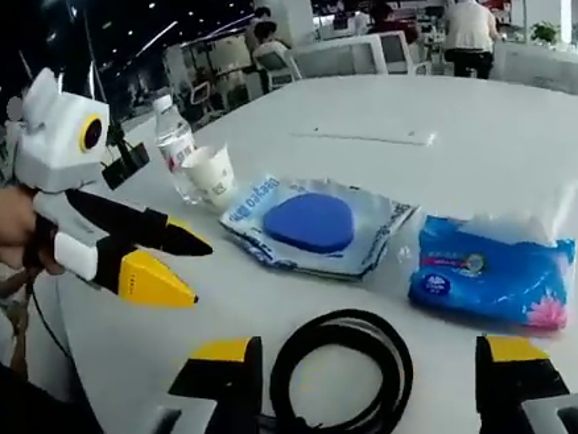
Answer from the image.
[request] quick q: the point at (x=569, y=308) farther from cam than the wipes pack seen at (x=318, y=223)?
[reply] No
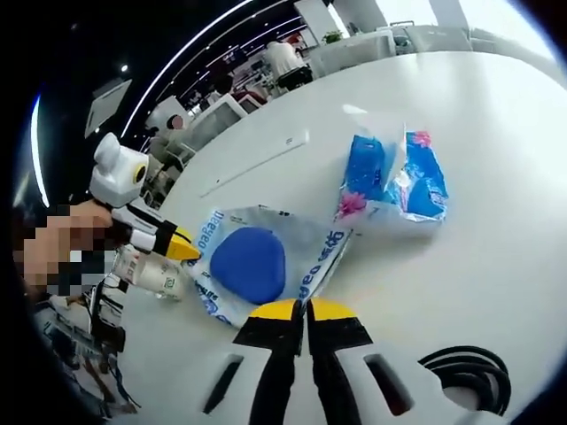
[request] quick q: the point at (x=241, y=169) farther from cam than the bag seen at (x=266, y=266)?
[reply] Yes
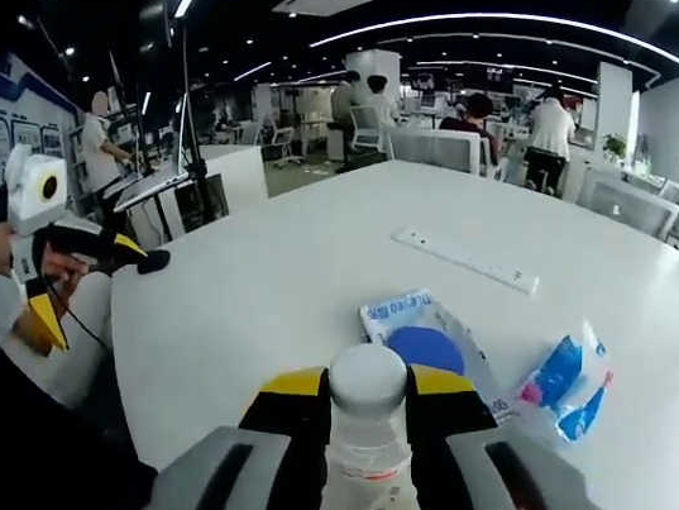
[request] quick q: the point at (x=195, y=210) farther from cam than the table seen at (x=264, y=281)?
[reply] Yes
